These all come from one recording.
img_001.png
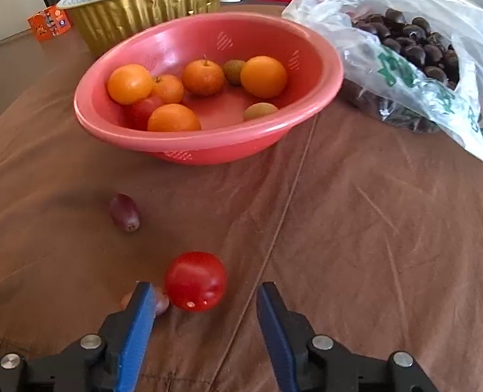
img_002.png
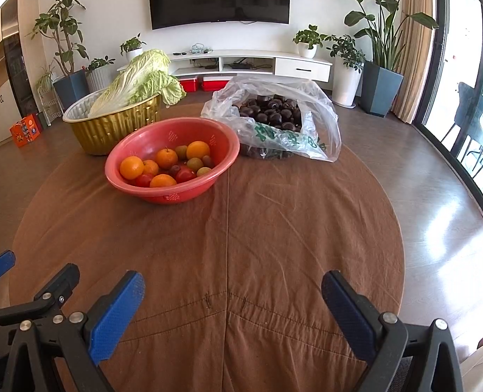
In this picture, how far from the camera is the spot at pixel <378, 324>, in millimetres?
59 mm

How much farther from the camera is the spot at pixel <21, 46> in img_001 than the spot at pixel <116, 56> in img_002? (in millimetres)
542 mm

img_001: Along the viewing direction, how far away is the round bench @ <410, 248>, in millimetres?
153 mm

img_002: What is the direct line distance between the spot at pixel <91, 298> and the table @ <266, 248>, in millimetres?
215 mm

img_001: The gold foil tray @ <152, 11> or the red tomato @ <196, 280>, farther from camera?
the gold foil tray

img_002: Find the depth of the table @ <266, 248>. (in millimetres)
241 mm

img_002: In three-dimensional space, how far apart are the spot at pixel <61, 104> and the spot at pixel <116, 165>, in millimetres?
2602 mm

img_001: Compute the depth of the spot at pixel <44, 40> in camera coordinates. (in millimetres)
2030 mm

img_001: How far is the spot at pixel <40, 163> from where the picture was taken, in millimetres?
215 mm

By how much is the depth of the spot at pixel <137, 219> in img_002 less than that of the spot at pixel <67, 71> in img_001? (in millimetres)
65 mm

